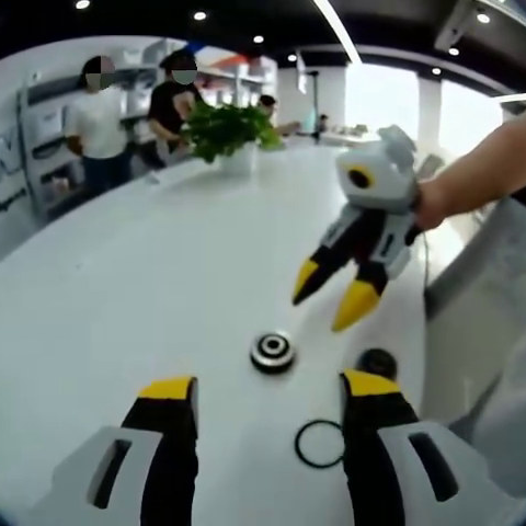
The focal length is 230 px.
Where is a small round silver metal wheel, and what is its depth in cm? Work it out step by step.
Position in the image: (272, 353)
Edge pixels: (250, 353), (294, 353)
Apparent size = 294 - 250 = 44 px
True size ≈ 4.0 cm
Distance = focal length * true size / apparent size = 230 * 4.0 / 44 = 20.9 cm
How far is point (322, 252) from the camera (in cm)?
23.8
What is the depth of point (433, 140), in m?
3.200
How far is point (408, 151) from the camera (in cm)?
15.9
